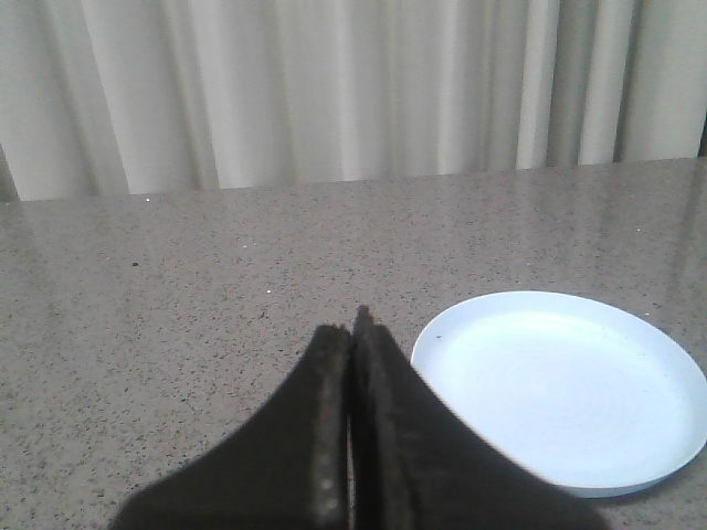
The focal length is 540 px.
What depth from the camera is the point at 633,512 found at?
0.29 meters

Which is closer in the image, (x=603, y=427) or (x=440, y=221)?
(x=603, y=427)

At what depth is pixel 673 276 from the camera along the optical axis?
0.48 metres

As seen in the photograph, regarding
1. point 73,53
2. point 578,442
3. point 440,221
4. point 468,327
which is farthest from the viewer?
point 73,53

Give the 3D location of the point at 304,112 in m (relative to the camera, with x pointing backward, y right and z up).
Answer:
(-0.723, -0.067, 0.171)

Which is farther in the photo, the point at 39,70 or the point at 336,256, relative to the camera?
the point at 39,70

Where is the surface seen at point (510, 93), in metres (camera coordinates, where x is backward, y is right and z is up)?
(-0.714, 0.205, 0.193)

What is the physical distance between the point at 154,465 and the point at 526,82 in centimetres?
60.6

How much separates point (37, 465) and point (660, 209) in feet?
2.04

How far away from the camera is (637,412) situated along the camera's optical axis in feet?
1.14

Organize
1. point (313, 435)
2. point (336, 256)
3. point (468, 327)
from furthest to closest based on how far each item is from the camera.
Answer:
point (336, 256) → point (468, 327) → point (313, 435)

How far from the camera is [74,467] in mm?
338

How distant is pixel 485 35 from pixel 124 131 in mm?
480

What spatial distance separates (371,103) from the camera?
71.1cm

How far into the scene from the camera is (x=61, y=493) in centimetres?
32.2

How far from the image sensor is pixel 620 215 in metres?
0.60

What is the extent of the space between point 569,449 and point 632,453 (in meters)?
0.04

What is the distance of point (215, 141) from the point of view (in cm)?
73.2

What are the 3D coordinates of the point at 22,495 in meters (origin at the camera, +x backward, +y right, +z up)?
(-0.322, -0.196, -0.151)

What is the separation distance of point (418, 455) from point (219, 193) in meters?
0.70

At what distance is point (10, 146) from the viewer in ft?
2.38

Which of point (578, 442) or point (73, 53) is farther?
point (73, 53)
